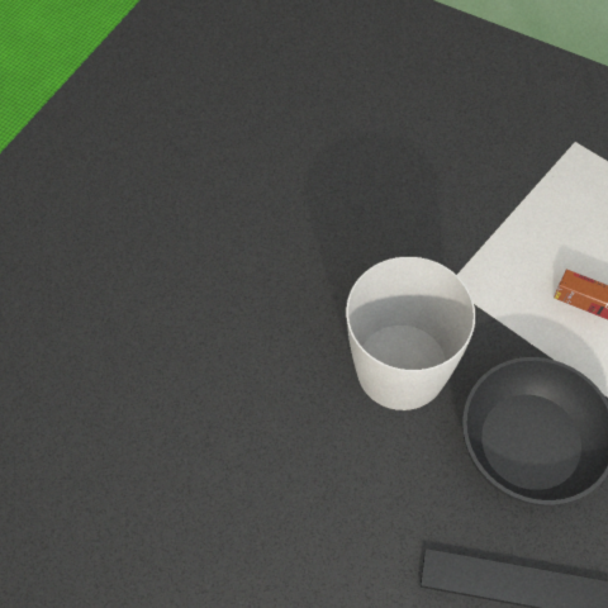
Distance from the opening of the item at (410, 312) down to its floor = 10 cm
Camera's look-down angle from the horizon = 63 deg
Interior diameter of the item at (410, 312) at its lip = 9 cm
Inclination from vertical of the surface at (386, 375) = 3 deg
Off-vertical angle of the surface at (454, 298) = 4 deg
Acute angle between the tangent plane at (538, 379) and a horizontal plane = 58 deg
